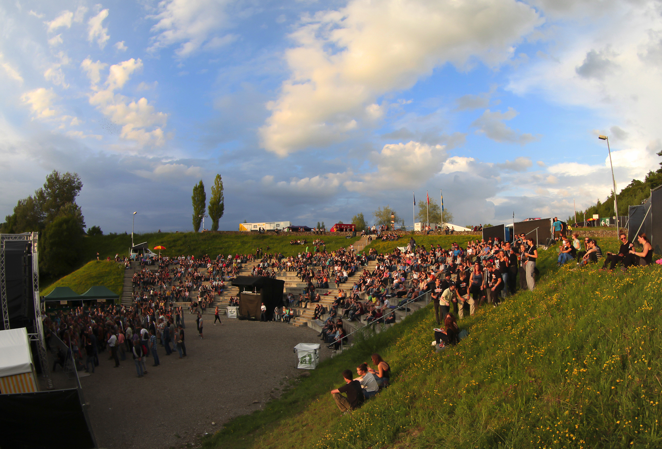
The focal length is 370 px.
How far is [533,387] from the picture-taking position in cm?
590

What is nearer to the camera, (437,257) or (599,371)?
(599,371)

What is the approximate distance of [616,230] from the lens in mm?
26359

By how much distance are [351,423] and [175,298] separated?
30032 mm

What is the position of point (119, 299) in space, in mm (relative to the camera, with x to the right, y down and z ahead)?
(-19919, 7068, 35125)

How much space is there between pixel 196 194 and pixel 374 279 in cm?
5151

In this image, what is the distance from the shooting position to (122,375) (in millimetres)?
13477

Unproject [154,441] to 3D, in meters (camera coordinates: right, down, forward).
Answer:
(-4.14, 5.09, 8.74)

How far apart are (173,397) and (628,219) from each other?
1896cm

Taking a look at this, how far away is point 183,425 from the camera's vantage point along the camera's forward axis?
9516mm

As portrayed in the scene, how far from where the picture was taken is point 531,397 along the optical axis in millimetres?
5711

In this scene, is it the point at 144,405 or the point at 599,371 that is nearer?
the point at 599,371

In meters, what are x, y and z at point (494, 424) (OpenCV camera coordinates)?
(2.33, 2.85, 5.30)

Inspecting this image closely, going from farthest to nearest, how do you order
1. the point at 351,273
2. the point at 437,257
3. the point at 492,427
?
the point at 351,273 → the point at 437,257 → the point at 492,427

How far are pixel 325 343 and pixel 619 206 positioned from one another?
6056 cm

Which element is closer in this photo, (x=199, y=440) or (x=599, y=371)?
(x=599, y=371)

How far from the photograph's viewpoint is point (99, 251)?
54.8 metres

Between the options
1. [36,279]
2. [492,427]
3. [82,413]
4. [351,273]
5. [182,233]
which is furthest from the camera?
[182,233]

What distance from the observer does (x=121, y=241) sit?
5681cm

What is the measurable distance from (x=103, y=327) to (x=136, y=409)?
23.7ft

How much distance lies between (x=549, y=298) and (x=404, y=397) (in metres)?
4.84

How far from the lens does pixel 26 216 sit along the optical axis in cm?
6388

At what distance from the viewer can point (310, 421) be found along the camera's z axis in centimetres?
867
